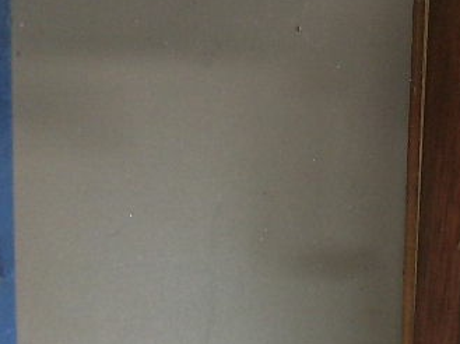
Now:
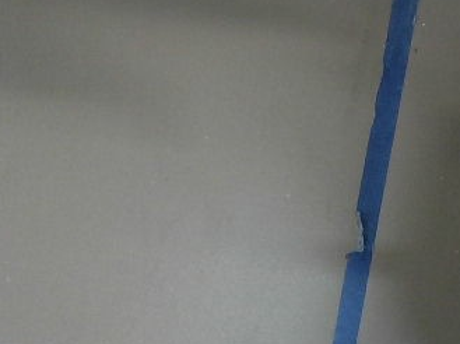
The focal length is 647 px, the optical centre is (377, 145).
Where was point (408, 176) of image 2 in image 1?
[42, 192]
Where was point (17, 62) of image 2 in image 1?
out of view
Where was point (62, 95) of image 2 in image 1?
out of view
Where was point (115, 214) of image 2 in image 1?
out of view
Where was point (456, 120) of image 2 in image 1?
[88, 123]
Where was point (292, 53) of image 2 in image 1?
out of view
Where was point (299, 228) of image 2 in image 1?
out of view
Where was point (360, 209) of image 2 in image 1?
out of view
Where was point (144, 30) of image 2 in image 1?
out of view
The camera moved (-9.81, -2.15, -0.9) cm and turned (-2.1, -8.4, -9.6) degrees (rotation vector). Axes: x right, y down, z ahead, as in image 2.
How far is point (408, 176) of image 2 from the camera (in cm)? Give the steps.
Match in image 1: (42, 192)
Lens distortion: small
With the camera's turn undone = (42, 192) rotated by (2.1, 8.4, 9.6) degrees = (153, 121)
Shift in x = 153 − 408 = -255 px
Pixels from centre = 153 − 377 = -224 px
Depth = (focal length × move right − pixels from centre × move ahead) / shift = (647 × (-9.81) − (-224) × (-0.9)) / (-255) = (-6347.07 − 201.6) / (-255) = -6548.67 / (-255) = 25.7 cm
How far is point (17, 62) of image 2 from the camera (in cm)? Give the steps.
Match in image 1: out of view, so can't triangulate
Depth ≈ 21.3 cm
